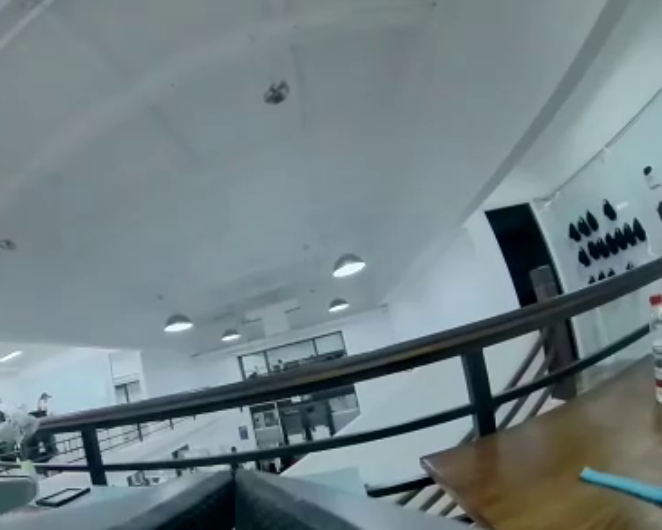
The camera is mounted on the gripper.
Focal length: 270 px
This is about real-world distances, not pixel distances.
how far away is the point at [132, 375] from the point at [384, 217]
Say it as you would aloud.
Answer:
Six hundred three centimetres.
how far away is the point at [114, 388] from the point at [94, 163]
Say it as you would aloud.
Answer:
Five hundred four centimetres.
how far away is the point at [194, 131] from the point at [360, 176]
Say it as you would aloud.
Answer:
Two hundred nineteen centimetres.
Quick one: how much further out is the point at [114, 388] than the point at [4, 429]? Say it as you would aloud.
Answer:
Three hundred ninety-eight centimetres.
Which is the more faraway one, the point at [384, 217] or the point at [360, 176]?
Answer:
The point at [384, 217].
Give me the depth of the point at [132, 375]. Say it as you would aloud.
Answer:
Four hundred fifty-six centimetres.
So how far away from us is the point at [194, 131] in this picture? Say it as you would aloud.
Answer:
Two hundred forty-three centimetres.
